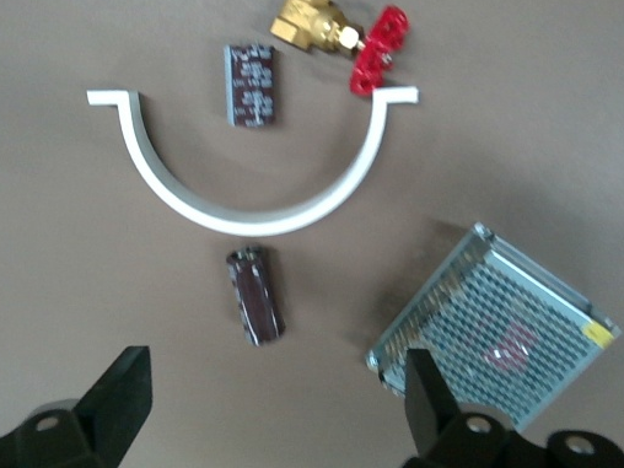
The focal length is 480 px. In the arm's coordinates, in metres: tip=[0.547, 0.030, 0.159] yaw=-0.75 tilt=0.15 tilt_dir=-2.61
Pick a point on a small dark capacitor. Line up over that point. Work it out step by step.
Small dark capacitor: at (247, 63)
Spot straight below the gripper: (302, 232)
Offset right in the picture ≈ -0.027 m
Offset up in the picture ≈ 0.111 m
Picture right, in the arm's axes = (cos(yaw), sin(yaw)) = (cos(-0.75), sin(-0.75)) = (0.732, -0.682)
Picture up, in the arm's axes = (-sin(yaw), cos(yaw)) = (0.682, 0.732)
Move = offset right × picture right + offset up × picture up = -0.027 × (0.732, -0.682) + 0.111 × (0.682, 0.732) = (0.056, 0.100) m
New position = tip + move = (0.547, 0.030) + (0.056, 0.100) = (0.603, 0.130) m
Distance to move = √(0.056² + 0.100²) = 0.115 m
Lined up before the move (within 0.02 m)? 0.115 ≥ 0.02, so no
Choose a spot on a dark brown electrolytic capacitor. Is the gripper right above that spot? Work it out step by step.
Dark brown electrolytic capacitor: at (263, 324)
Spot straight below the gripper: (302, 232)
Offset right in the picture ≈ -0.027 m
Offset up in the picture ≈ -0.058 m
Picture right, in the arm's axes = (cos(yaw), sin(yaw)) = (cos(-0.75), sin(-0.75)) = (0.732, -0.682)
Picture up, in the arm's axes = (-sin(yaw), cos(yaw)) = (0.682, 0.732)
Move = offset right × picture right + offset up × picture up = -0.027 × (0.732, -0.682) + (-0.058) × (0.682, 0.732) = (-0.059, -0.024) m
New position = tip + move = (0.547, 0.030) + (-0.059, -0.024) = (0.488, 0.006) m
Distance to move = √((-0.059)² + (-0.024)²) = 0.064 m
Lined up (within 0.02 m)? 0.064 ≥ 0.02, so no
